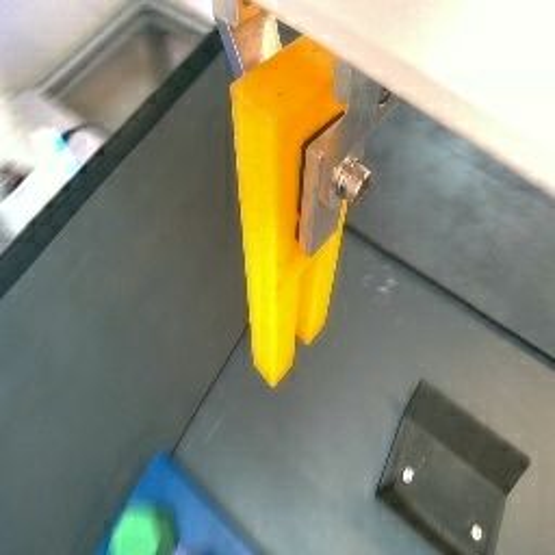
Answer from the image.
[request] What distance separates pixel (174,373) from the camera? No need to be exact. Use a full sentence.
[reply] From the viewpoint of this photo, pixel (174,373) is 39 cm away.
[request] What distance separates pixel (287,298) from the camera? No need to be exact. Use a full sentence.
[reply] From the viewpoint of this photo, pixel (287,298) is 17 cm away.
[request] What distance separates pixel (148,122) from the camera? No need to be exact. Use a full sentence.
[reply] From the viewpoint of this photo, pixel (148,122) is 38 cm away.
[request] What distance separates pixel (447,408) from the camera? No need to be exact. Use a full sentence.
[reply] From the viewpoint of this photo, pixel (447,408) is 38 cm away.
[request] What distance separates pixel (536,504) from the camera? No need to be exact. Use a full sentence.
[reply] From the viewpoint of this photo, pixel (536,504) is 37 cm away.
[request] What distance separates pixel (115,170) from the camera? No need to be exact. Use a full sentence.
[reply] From the viewpoint of this photo, pixel (115,170) is 34 cm away.
